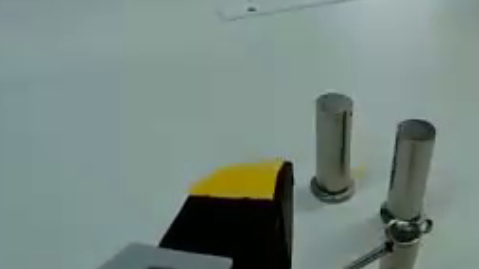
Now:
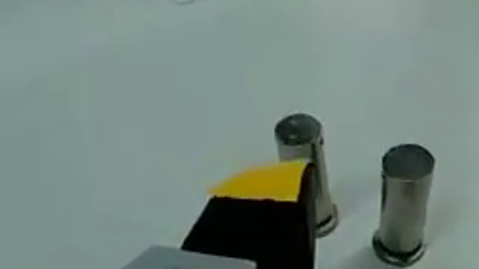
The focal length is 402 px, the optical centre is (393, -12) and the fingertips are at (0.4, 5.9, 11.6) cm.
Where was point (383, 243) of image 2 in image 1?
[389, 212]
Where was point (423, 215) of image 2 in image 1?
[422, 189]
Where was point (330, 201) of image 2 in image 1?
[348, 175]
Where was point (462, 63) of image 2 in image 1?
[473, 89]
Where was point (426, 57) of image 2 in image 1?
[443, 82]
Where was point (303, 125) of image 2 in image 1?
[334, 102]
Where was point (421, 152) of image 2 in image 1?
[425, 124]
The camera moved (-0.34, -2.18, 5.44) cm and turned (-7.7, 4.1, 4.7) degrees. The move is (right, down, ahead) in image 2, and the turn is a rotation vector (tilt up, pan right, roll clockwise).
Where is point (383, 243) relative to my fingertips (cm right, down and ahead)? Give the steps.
Match in image 1: (389, 212)
Lens distortion: too large to triangulate
Estimated depth: about 15.5 cm
Right of the camera: about -0.4 cm
Down from the camera: about 11.5 cm
From the fingertips = (right, down, depth) - fingertips = (-0.4, 11.5, 15.5) - (0.4, 5.9, 11.6) = (-0.8, 5.6, 3.9) cm
If I closed now, would that point be between the fingertips? no
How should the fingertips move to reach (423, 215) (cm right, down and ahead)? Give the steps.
Match in image 1: (422, 189)
Lens distortion: too large to triangulate
Estimated depth: about 14.4 cm
Right of the camera: about 1.2 cm
Down from the camera: about 9.1 cm
From the fingertips = (right, down, depth) - fingertips = (1.2, 9.1, 14.4) - (0.4, 5.9, 11.6) = (0.8, 3.2, 2.8) cm
If I closed now, would that point be between the fingertips? no
